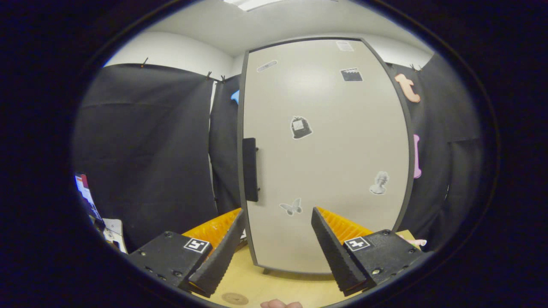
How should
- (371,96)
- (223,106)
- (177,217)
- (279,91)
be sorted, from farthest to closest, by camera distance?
1. (223,106)
2. (177,217)
3. (279,91)
4. (371,96)

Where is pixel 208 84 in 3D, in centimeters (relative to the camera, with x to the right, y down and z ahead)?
(-74.8, -92.2, 119.9)

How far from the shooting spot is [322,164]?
24.2 cm

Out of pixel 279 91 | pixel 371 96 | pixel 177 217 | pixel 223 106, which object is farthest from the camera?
pixel 223 106

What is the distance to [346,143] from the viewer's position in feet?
0.728

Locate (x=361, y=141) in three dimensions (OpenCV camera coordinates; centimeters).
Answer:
(15.4, -3.3, 20.9)

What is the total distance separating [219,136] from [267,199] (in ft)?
3.205

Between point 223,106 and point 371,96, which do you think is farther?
point 223,106

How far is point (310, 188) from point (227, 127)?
1.043 meters

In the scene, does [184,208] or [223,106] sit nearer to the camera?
[184,208]

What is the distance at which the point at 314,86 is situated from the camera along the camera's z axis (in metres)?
0.242

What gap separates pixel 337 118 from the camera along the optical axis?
22.7cm

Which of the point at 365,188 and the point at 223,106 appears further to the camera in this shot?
the point at 223,106

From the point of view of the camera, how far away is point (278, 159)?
281 mm

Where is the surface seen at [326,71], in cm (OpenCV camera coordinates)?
(11.1, -21.4, 22.8)

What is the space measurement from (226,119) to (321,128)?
42.01 inches

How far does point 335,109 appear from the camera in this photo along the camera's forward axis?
0.227m

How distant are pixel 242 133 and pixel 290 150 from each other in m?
0.127

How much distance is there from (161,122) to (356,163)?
1379mm

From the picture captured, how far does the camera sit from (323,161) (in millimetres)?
241

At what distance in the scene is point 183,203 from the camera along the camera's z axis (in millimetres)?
741

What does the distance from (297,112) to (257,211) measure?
0.906 feet

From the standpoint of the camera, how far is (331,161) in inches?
9.25
